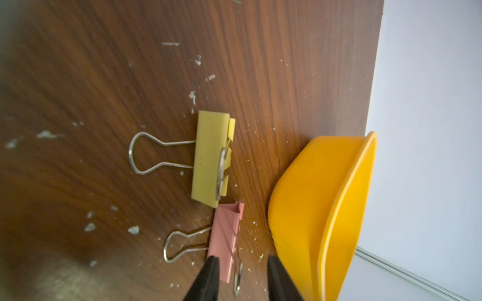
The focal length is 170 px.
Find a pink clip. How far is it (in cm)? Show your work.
Pixel: (228, 214)
Edge pixels: (210, 238), (236, 243)
Size in pixels = √((236 − 210)² + (243 − 238)²) = 26 px
Actual size ≈ 2.0 cm
Depth = focal length × actual size / size in pixels = 170 × 2.0 / 26 = 13.1 cm
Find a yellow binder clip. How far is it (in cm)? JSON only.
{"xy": [215, 135], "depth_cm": 9.6}
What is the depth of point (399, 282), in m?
0.631
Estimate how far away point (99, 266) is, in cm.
8.4
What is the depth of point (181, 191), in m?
0.106
